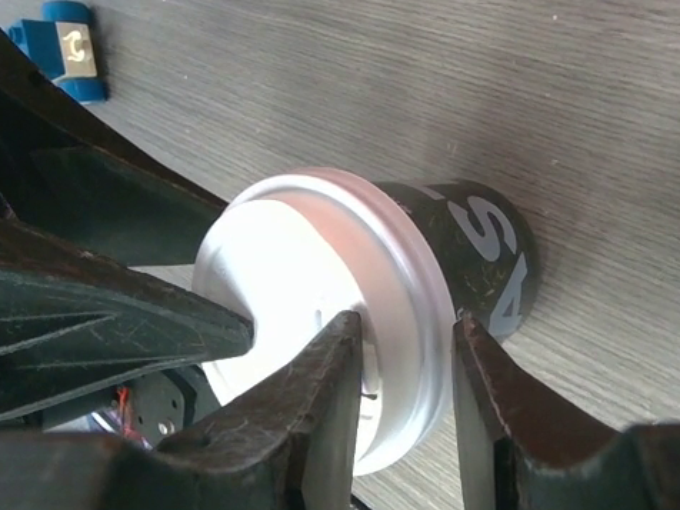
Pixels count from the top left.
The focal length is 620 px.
Which is closest to the camera between the spot at pixel (x=30, y=95) and the spot at pixel (x=246, y=402)? spot at pixel (x=246, y=402)
How far is it from the spot at pixel (x=246, y=402) over to the spot at pixel (x=417, y=95)? [inches] 7.3
Tell me the distance from the viewpoint to the spot at pixel (x=525, y=329). [inches] 9.3
Distance from the spot at pixel (x=476, y=62) to the spot at pixel (x=525, y=329)? [inches] 4.1
Depth comparison between the spot at pixel (x=476, y=62) and the spot at pixel (x=607, y=109): which is farther? spot at pixel (x=476, y=62)
